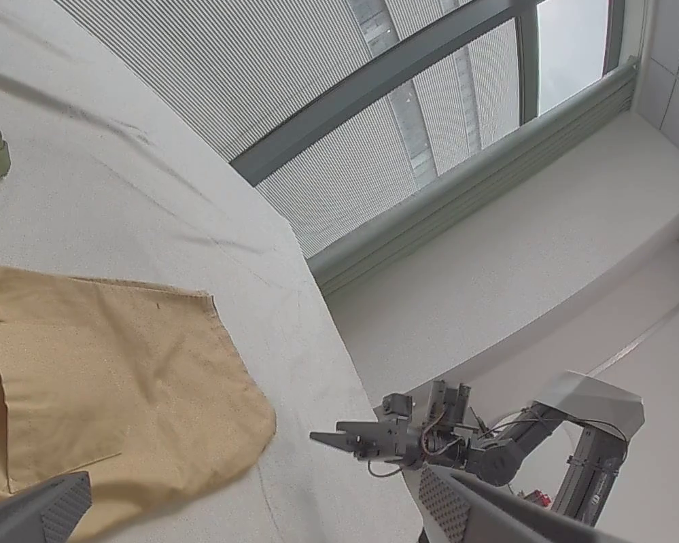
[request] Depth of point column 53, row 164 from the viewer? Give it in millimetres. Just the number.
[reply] 344
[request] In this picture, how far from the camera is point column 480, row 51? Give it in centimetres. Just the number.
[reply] 153.4
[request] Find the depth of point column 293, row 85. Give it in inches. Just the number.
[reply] 53.3
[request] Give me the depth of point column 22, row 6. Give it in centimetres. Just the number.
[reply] 43.6
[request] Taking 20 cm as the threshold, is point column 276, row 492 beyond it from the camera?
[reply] yes
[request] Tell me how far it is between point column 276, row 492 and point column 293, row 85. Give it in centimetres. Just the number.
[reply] 141.5
